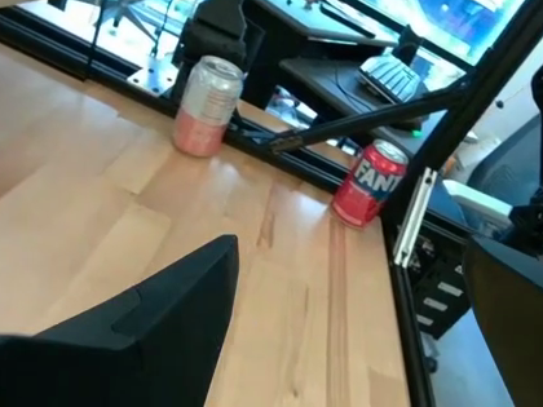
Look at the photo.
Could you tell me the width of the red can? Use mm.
60

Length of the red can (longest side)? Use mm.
128

